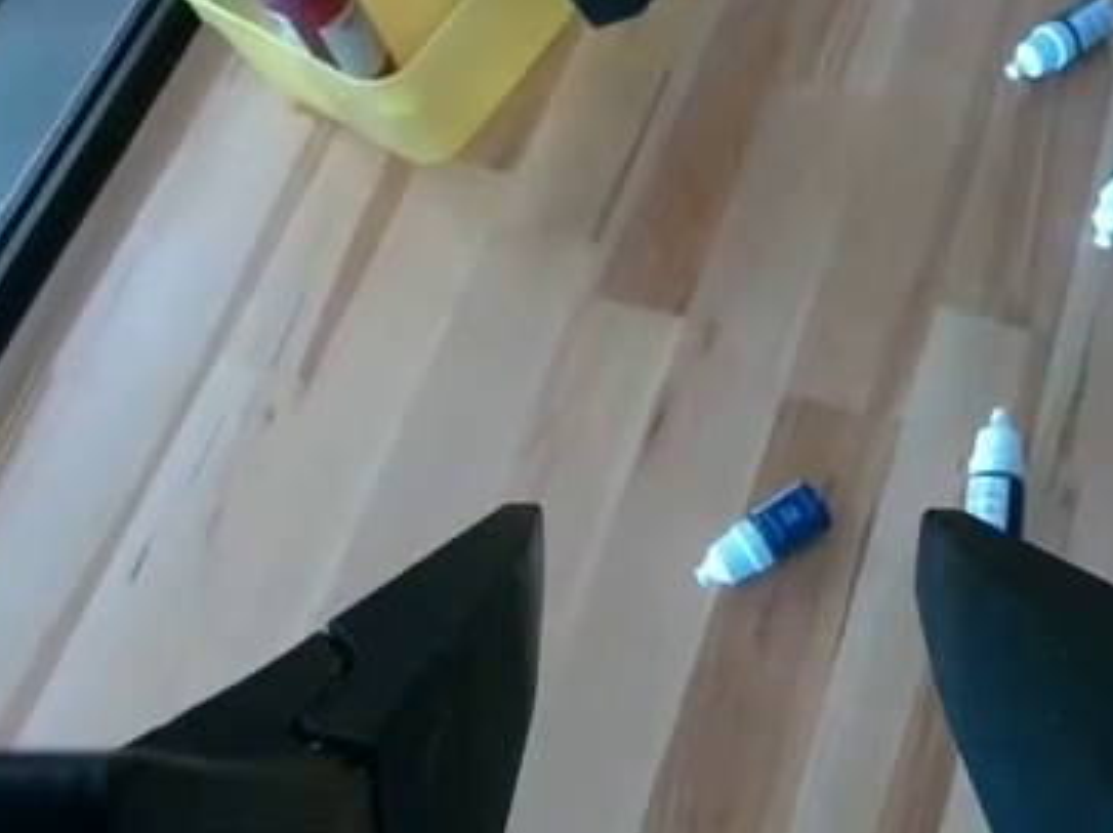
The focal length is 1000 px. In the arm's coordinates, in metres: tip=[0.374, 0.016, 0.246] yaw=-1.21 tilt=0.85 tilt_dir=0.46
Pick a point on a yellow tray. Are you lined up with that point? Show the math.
Yellow tray: pixel (468, 35)
Where the gripper would land if it went straight down: (772, 797)
Error right in the image ≈ -0.102 m
Error up in the image ≈ 0.270 m
Image right, in the arm's axes = (cos(yaw), sin(yaw)) = (cos(-1.21), sin(-1.21)) = (0.353, -0.936)
Image up, in the arm's axes = (-sin(yaw), cos(yaw)) = (0.936, 0.353)
Move = error right × image right + error up × image up = -0.102 × (0.353, -0.936) + 0.270 × (0.936, 0.353) = (0.217, 0.191) m
Target = tip + move = (0.374, 0.016) + (0.217, 0.191) = (0.591, 0.207) m
Distance to move = √(0.217² + 0.191²) = 0.289 m
Lined up (within 0.02 m)? 0.289 ≥ 0.02, so no
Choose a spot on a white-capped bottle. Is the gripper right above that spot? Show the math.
White-capped bottle: pixel (1089, 19)
Where the gripper would land if it went straight down: (772, 797)
Error right in the image ≈ 0.140 m
Error up in the image ≈ 0.278 m
Image right, in the arm's axes = (cos(yaw), sin(yaw)) = (cos(-1.21), sin(-1.21)) = (0.353, -0.936)
Image up, in the arm's axes = (-sin(yaw), cos(yaw)) = (0.936, 0.353)
Move = error right × image right + error up × image up = 0.140 × (0.353, -0.936) + 0.278 × (0.936, 0.353) = (0.310, -0.033) m
Target = tip + move = (0.374, 0.016) + (0.310, -0.033) = (0.684, -0.017) m
Distance to move = √(0.310² + (-0.033)²) = 0.312 m
Lined up (within 0.02 m)? 0.312 ≥ 0.02, so no
